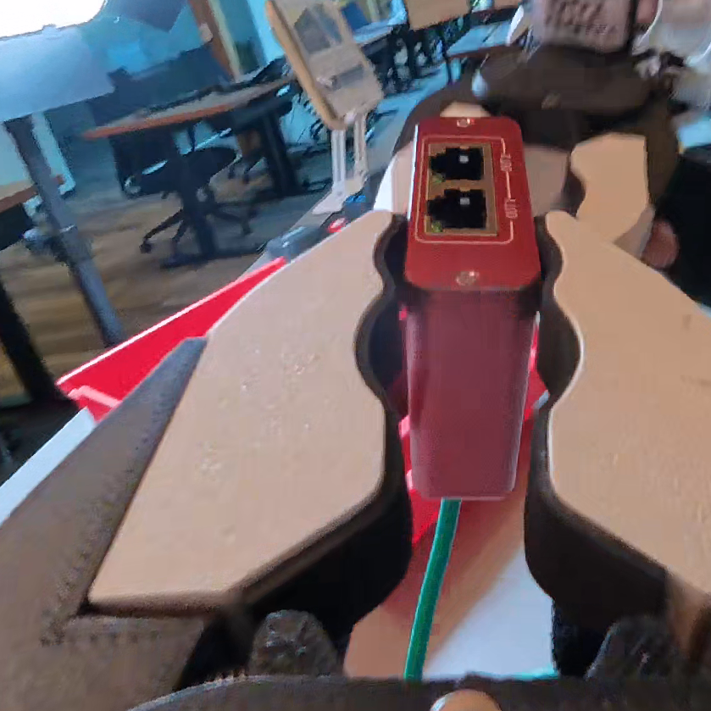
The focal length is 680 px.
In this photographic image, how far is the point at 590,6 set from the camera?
9.80 inches

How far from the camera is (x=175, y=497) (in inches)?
3.10

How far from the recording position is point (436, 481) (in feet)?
0.493

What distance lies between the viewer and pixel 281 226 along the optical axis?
3.820 metres

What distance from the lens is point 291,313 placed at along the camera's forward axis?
4.00 inches

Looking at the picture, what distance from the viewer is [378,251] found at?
112mm

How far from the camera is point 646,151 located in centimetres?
22.7

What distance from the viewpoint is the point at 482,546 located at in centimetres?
41.7

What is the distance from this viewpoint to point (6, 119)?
711 mm
